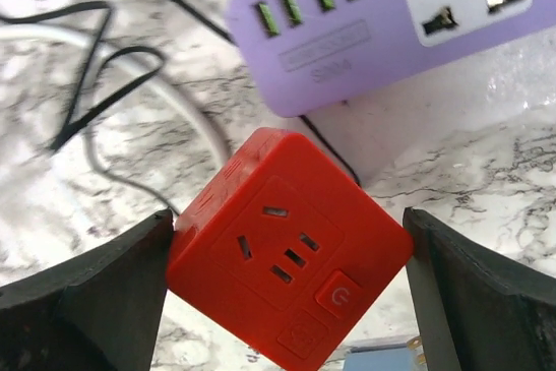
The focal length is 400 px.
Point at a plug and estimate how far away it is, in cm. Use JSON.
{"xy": [285, 252], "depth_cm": 11.9}
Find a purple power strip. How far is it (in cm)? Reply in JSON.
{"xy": [353, 49], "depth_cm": 13.6}
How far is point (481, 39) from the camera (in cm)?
12.6
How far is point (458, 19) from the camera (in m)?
0.124
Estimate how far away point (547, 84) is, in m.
0.154
